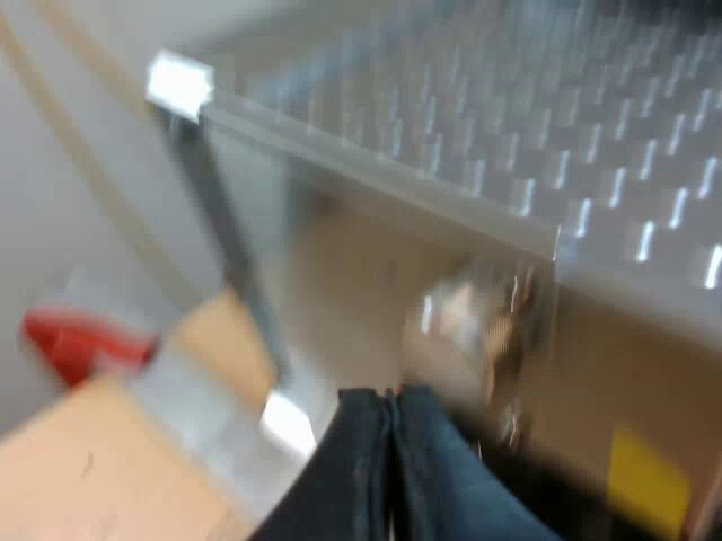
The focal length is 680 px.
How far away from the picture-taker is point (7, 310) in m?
0.769

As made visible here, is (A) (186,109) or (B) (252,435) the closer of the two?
(A) (186,109)

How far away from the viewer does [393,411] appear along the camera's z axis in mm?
104

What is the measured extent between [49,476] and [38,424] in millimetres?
58

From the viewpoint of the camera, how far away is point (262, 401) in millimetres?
508

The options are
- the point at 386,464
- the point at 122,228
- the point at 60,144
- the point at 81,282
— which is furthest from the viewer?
the point at 122,228

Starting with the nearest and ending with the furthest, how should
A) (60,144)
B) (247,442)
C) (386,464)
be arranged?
(386,464), (247,442), (60,144)

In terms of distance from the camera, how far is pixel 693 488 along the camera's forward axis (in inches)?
7.80

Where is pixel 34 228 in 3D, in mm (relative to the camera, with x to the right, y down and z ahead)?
(-376, -67, 773)

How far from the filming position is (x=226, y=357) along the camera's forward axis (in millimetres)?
590

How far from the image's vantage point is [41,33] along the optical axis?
2.339 ft

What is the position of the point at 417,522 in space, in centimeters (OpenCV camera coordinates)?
(0.5, 2.6, 7.6)

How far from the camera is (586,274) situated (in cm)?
18.2

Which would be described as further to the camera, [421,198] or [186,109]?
[186,109]

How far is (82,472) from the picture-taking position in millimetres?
536

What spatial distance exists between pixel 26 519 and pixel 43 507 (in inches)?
0.54

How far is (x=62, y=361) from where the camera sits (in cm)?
55.5

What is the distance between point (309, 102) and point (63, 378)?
415 millimetres

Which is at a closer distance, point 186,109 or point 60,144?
point 186,109

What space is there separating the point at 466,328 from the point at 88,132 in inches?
27.64

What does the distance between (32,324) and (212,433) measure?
0.602 ft

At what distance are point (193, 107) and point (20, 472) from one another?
1.303 feet

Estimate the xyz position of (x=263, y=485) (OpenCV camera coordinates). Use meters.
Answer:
(-0.069, 0.129, 0.448)
